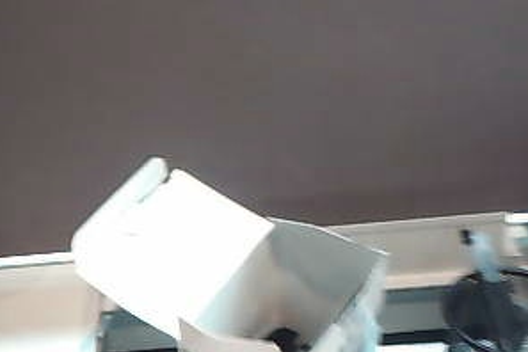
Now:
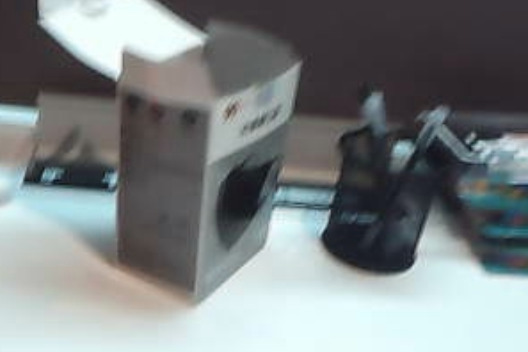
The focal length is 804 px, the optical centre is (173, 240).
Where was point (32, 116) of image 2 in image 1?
hidden
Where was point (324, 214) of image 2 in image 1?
out of view
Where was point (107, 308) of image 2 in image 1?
out of view
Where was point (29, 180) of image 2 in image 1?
out of view
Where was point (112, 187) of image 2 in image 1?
hidden
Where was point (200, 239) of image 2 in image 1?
out of view
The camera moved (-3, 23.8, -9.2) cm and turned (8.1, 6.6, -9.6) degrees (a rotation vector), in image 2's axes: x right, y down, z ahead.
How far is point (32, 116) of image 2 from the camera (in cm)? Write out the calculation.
In image 1: hidden, so can't triangulate
Depth by eye ≈ 86.3 cm
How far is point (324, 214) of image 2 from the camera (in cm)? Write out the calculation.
In image 1: out of view, so can't triangulate
Depth by eye ≈ 76.2 cm
